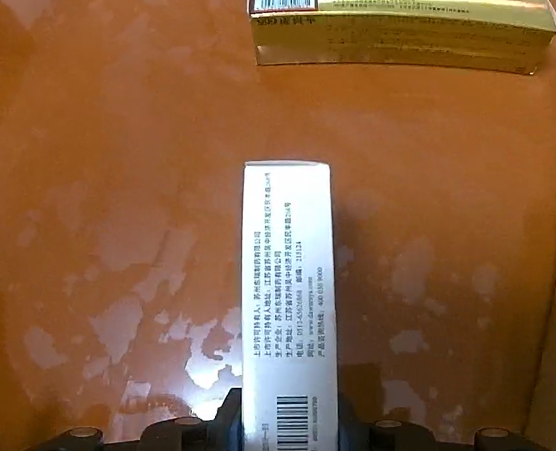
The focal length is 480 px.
Of the two, the spot at pixel 112,15 and the box at pixel 290,268, which one is farther back?
The spot at pixel 112,15

Would you say the spot at pixel 80,201 is behind the spot at pixel 553,290, depth-wise, from the camera's view?
Yes

Of the spot at pixel 53,0 and the spot at pixel 230,181, which is a longer way from the camera?
The spot at pixel 53,0

What's the camera's distance to the spot at pixel 318,432?
~3.9 inches

How far back from the lens is the spot at pixel 400,224?
~7.4 inches

I'm wondering how far the spot at pixel 112,15 is from the box at pixel 290,268.
~8.3 inches

